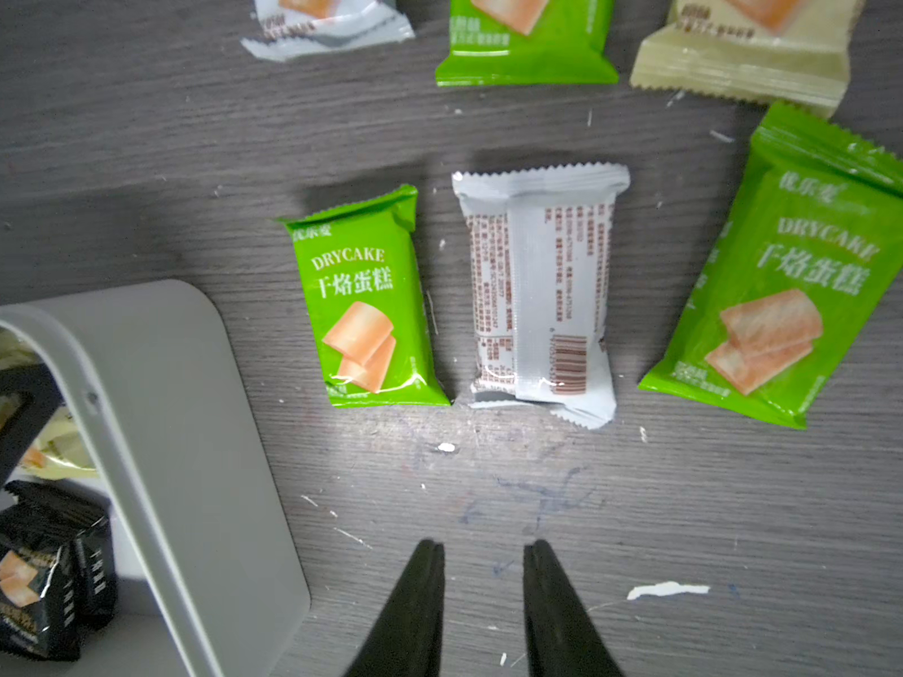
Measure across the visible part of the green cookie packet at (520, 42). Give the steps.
True size ≈ 4.3 cm
Edges: (450, 42), (604, 42)
Apparent size = 604 - 450 = 154 px
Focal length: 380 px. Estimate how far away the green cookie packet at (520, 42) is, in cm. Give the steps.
Distance = focal length · true size / apparent size = 380 · 4.3 / 154 = 10.6 cm
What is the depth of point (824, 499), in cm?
14.2
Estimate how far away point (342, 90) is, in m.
0.134
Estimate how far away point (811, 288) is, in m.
0.111
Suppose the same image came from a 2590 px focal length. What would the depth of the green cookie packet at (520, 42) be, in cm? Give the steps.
Distance = focal length · true size / apparent size = 2590 · 4.3 / 154 = 72.3 cm
